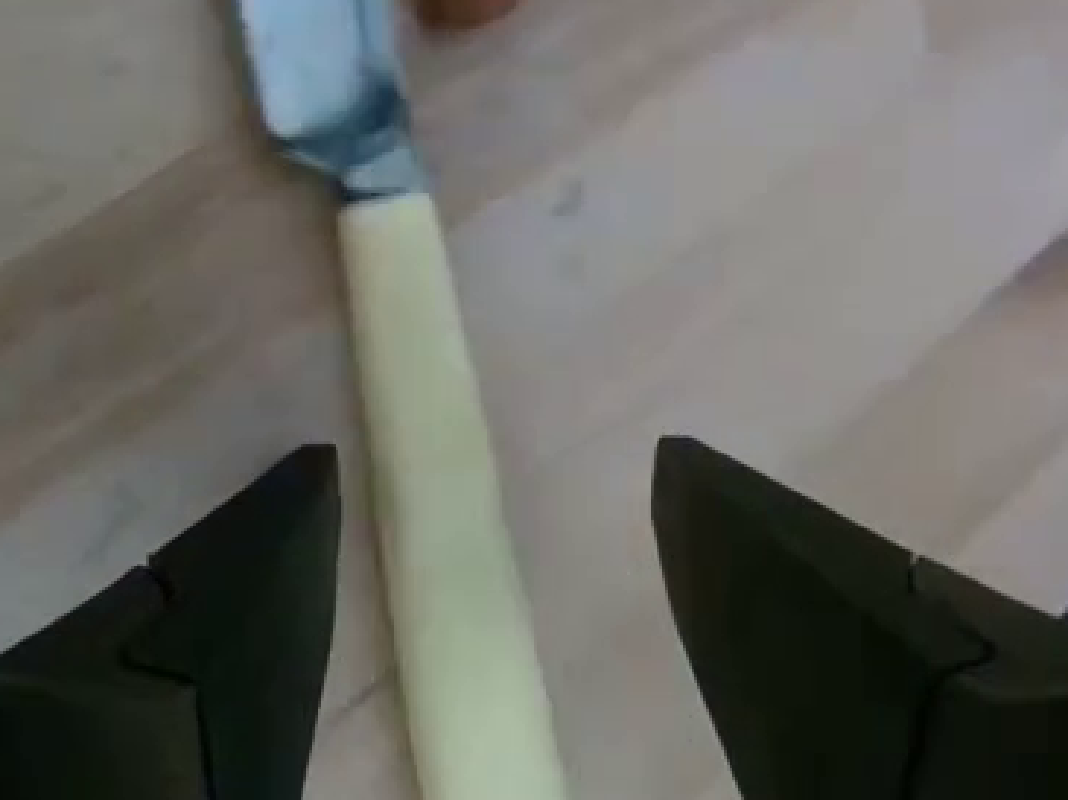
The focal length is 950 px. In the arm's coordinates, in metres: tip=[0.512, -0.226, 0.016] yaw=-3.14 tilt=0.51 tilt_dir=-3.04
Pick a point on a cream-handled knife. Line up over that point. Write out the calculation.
Cream-handled knife: pixel (439, 503)
Going straight down, the gripper lands at: (467, 456)
Gap right in the image ≈ -0.004 m
Gap up in the image ≈ -0.005 m
Image right, in the arm's axes = (cos(yaw), sin(yaw)) = (cos(-3.14), sin(-3.14)) = (-1.000, -0.002)
Image up, in the arm's axes = (-sin(yaw), cos(yaw)) = (0.002, -1.000)
Move = gap right × image right + gap up × image up = -0.004 × (-1.000, -0.002) + (-0.005) × (0.002, -1.000) = (0.004, 0.005) m
Target = tip + move = (0.512, -0.226) + (0.004, 0.005) = (0.516, -0.221) m
Length of the move = √(0.004² + 0.005²) = 0.006 m
Lined up before the move (within 0.02 m)? 0.006 < 0.02, so yes
